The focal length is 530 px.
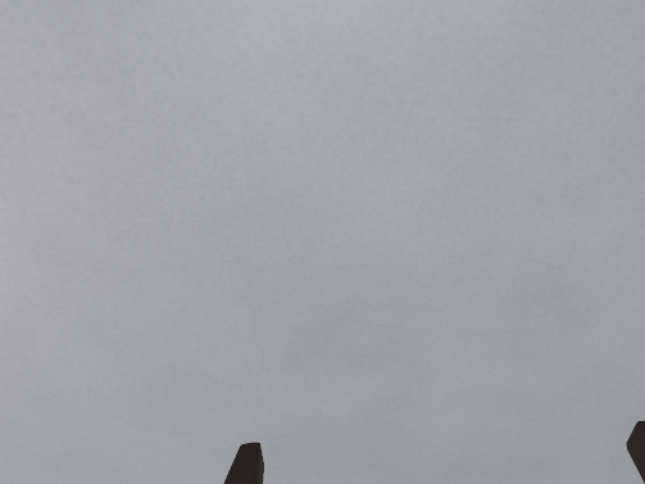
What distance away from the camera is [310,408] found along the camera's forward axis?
0.110m

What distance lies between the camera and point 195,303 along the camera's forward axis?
91 mm

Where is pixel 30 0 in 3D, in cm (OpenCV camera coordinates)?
(-3.4, -2.8, 6.1)

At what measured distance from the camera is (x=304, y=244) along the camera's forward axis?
0.083 m

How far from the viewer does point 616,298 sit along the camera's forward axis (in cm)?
8.9

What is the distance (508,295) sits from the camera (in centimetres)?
8.9

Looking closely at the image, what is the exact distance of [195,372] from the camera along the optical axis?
0.338ft

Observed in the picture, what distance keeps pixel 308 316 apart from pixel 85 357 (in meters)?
0.043

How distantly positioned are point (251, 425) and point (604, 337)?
72 millimetres

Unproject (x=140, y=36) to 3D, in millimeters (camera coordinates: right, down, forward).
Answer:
(-22, -25, 63)

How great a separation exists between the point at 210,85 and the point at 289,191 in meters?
0.019

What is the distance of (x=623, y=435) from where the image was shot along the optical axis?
114 millimetres

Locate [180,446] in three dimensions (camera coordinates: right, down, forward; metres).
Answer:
(-0.031, 0.045, 0.119)

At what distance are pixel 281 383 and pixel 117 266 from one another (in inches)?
1.53

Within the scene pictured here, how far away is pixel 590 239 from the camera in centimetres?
8.1

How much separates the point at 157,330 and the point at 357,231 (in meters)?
0.042

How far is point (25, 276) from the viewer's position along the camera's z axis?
8.8cm
